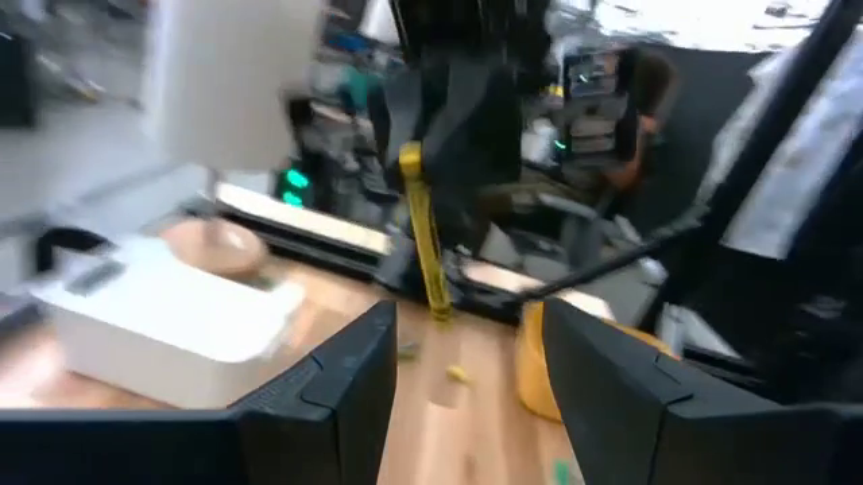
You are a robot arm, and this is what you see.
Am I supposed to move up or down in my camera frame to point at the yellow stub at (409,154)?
Up
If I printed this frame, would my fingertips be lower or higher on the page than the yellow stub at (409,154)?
Lower
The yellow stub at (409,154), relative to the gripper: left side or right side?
Left
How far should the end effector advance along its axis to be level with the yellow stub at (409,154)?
0.074 m
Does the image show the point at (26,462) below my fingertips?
Yes
